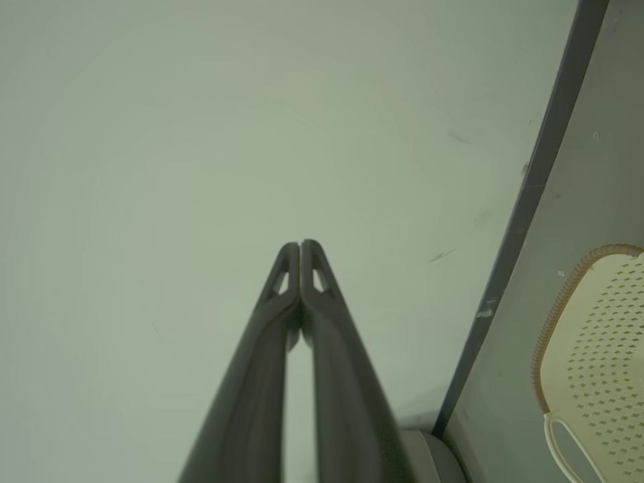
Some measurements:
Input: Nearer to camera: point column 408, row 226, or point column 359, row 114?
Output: It looks like point column 359, row 114 is nearer.
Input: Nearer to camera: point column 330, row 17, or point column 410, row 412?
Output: It looks like point column 330, row 17 is nearer.
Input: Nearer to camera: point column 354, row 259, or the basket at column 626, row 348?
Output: It looks like the basket at column 626, row 348 is nearer.
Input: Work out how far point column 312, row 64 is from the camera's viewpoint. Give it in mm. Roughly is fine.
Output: I'd say 457 millimetres.
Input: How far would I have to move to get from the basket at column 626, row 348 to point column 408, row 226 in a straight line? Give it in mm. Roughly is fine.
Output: Somewhere around 352 millimetres.
